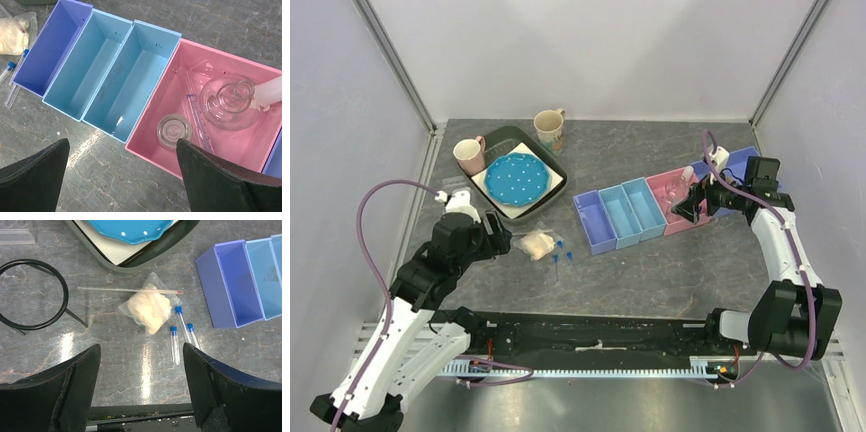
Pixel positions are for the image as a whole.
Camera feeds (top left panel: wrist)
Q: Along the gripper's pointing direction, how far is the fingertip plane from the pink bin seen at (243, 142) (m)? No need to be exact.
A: about 0.07 metres
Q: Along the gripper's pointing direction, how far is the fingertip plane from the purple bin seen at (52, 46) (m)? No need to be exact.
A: about 0.25 metres
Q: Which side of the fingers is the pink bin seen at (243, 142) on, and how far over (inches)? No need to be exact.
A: 7 inches to the right
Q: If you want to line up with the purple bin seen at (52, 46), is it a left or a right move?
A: left
